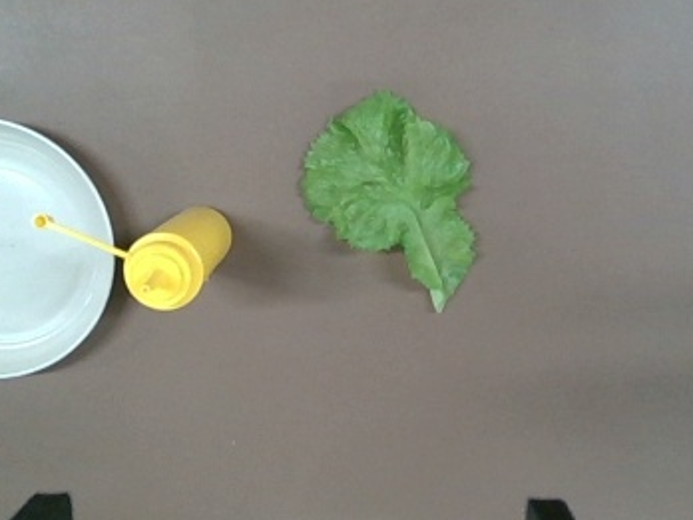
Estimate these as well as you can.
**Question:** Turned a quarter turn clockwise, would the yellow squeeze bottle at (x=178, y=256) sit above the ruffled green lettuce leaf in the picture?
**Answer:** yes

**Question:** A point further along the ray from the ruffled green lettuce leaf past the yellow squeeze bottle at (x=178, y=256) lies on which side of the yellow squeeze bottle at (x=178, y=256), right or left?
**Answer:** left

